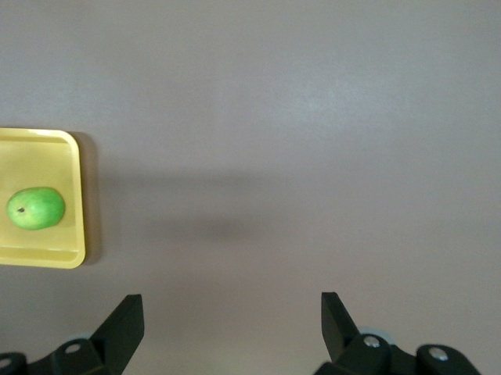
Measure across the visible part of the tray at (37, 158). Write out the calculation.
Physical size ≈ 26.3 cm
Opposite edges: (42, 130), (42, 266)
Size in the image = 266 − 130 = 136 px
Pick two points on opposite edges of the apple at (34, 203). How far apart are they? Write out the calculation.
Physical size ≈ 7.4 cm
Opposite edges: (32, 188), (38, 229)
Size in the image = √((38 − 32)² + (229 − 188)²) = 41 px
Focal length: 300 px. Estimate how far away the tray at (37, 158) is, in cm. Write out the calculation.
Distance from the camera = focal length × physical size / size in the image = 300 × 26.3 / 136 = 58.0 cm
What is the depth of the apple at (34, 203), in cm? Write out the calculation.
Distance from the camera = focal length × physical size / size in the image = 300 × 7.4 / 41 = 54.1 cm
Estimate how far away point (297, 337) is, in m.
0.595
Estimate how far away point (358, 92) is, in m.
0.506
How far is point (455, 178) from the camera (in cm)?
51.7
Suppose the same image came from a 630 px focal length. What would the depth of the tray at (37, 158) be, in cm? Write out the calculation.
Distance from the camera = focal length × physical size / size in the image = 630 × 26.3 / 136 = 121.8 cm
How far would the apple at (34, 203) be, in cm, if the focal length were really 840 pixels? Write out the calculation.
Distance from the camera = focal length × physical size / size in the image = 840 × 7.4 / 41 = 151.6 cm
